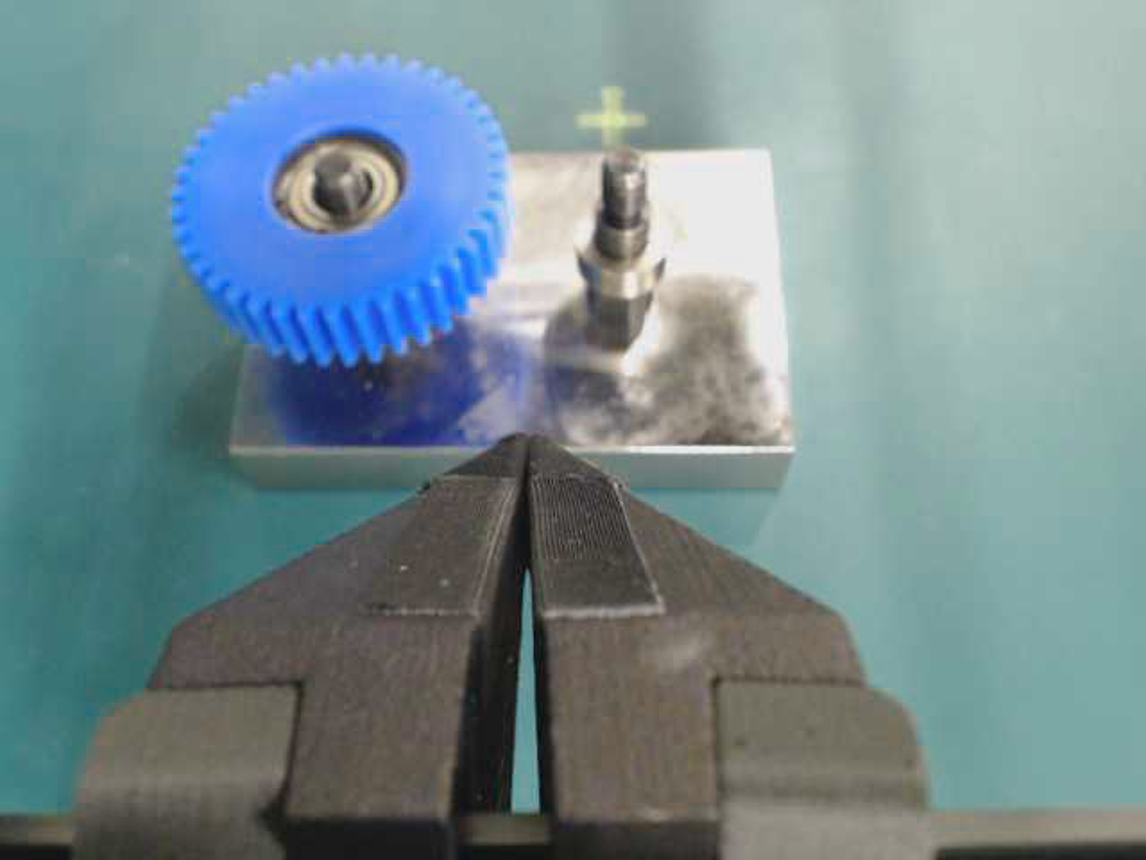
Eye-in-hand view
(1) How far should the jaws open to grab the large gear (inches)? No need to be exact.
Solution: 3 in
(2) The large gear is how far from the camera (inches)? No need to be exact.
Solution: 10 in
